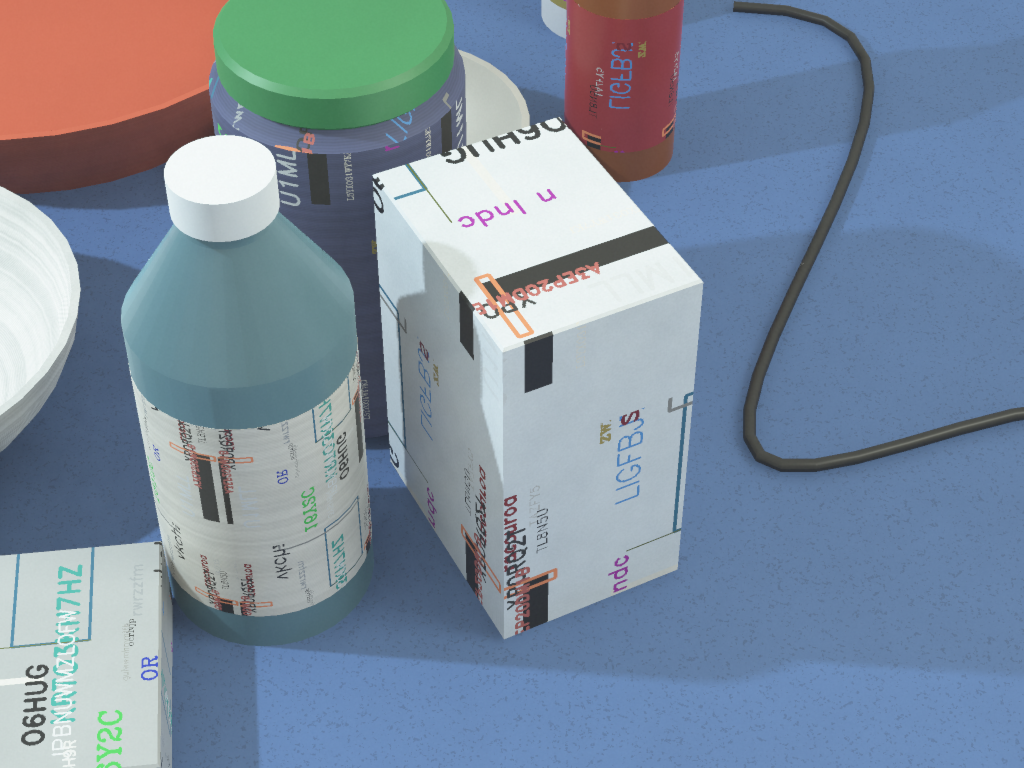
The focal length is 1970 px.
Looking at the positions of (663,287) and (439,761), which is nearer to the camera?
(663,287)

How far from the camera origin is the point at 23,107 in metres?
0.819

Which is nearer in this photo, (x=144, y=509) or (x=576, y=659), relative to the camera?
(x=576, y=659)

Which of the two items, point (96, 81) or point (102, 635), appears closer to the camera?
point (102, 635)

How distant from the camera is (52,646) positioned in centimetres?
58.8

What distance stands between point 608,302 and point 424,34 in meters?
0.113

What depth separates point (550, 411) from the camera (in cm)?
56.2

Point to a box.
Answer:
[536, 370]

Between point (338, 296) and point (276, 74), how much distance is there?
0.076 meters

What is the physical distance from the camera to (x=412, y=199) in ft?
1.910

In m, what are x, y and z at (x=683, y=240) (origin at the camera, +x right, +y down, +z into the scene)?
(0.066, -0.056, 0.764)

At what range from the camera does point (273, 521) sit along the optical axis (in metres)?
0.583

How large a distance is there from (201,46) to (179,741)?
1.180 feet

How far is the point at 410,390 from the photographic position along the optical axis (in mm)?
629

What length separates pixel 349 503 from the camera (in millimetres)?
601

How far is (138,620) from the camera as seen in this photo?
0.595 metres

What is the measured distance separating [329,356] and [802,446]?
0.666ft

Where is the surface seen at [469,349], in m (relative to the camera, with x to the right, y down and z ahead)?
(-0.012, -0.010, 0.561)
